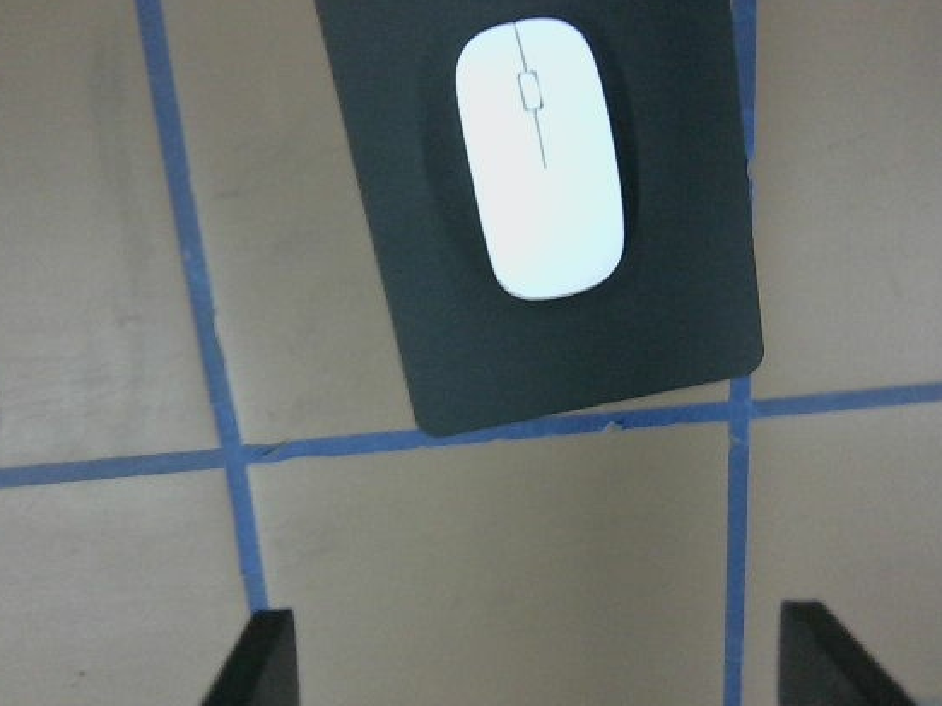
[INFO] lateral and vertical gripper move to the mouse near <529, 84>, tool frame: right 0.011 m, up 0.150 m
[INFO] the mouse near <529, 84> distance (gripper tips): 0.248 m
